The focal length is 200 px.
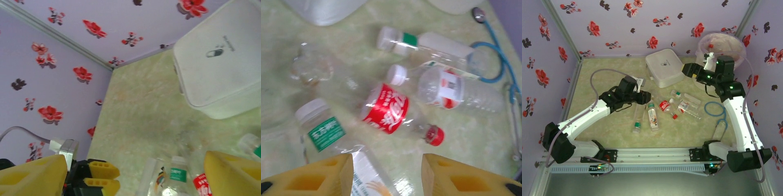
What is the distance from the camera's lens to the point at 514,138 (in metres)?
0.462

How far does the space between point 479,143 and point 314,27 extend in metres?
0.377

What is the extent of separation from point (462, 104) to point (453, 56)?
100mm

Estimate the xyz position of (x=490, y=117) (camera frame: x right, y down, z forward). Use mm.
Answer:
(216, 43, 442)

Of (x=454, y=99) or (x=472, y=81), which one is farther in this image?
(x=472, y=81)

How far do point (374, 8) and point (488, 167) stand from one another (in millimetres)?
383

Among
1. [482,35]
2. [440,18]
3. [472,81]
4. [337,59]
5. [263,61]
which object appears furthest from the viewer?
[482,35]

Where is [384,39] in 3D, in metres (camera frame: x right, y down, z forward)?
(-0.012, -0.092, 0.310)

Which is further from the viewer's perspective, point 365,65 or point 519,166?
point 519,166

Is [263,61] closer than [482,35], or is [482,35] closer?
[263,61]

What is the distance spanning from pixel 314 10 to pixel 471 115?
13.61 inches

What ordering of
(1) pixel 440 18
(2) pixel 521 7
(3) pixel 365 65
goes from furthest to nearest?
(2) pixel 521 7, (1) pixel 440 18, (3) pixel 365 65

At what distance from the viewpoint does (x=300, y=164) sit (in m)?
0.251

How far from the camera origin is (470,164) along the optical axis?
0.383m

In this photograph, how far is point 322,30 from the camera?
30.7 cm

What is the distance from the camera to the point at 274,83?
10.13 inches

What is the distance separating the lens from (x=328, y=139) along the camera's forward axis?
23.3 centimetres

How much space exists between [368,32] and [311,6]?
108mm

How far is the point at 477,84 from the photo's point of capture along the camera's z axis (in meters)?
0.358

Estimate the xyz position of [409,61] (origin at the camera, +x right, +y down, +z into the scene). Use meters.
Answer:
(0.032, -0.068, 0.368)

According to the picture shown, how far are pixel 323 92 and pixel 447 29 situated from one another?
0.320 m

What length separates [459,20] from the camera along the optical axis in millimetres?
479

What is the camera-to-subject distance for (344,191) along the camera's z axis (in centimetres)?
7.8
